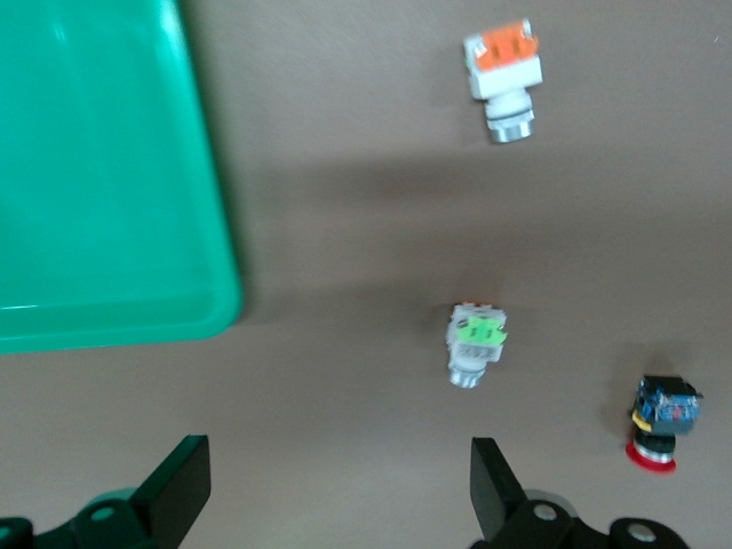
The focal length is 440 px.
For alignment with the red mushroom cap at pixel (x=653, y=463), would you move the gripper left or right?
right
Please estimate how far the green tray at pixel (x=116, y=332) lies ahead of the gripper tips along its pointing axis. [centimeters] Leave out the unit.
16.2
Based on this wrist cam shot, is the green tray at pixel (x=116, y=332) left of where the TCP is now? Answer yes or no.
Yes
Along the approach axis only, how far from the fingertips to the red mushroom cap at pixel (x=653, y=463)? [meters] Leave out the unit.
0.196
